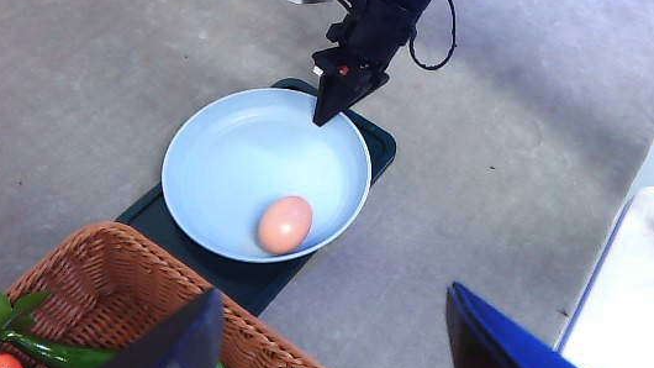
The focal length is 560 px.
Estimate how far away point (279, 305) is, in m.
0.504
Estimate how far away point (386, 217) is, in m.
0.567
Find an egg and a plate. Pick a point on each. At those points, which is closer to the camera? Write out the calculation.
Egg: pixel (284, 224), depth ≈ 51.1 cm
Plate: pixel (251, 150), depth ≈ 60.1 cm
Compare the depths: 51.1 < 60.1
Answer: egg
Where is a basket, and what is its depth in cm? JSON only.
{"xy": [114, 283], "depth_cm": 48.6}
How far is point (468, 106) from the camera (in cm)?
66.6
